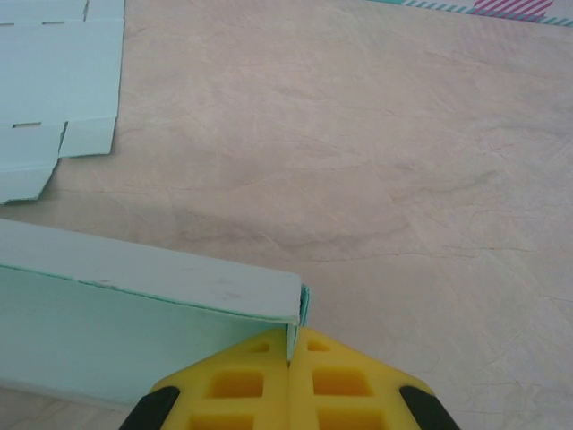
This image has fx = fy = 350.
Q1. Looking at this photo, what's the depth of the surface at 362,390 in cm?
A1. Approximately 6.9 centimetres.

Q2. What depth would a depth sensor at the camera report for the flat box blank at 54,72 in cm?
A2. Looks like 30.7 centimetres.

Q3. Is the surface at 438,126 more in the foreground than the surface at 521,296? Yes or no?
A3. No.

Q4. Which object has the greater depth, the surface at 190,236 or the surface at 461,368?
A4. The surface at 190,236 is further away.

